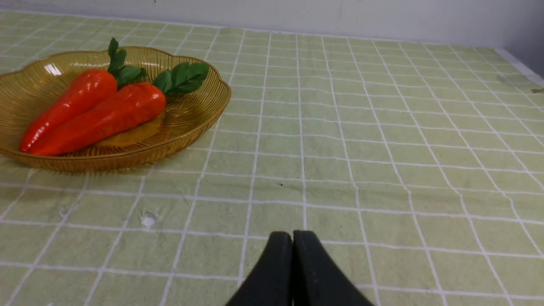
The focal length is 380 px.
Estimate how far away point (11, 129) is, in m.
0.380
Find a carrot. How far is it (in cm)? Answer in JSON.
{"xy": [131, 107], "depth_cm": 39.2}
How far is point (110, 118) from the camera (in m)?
0.380
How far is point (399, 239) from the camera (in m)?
0.313
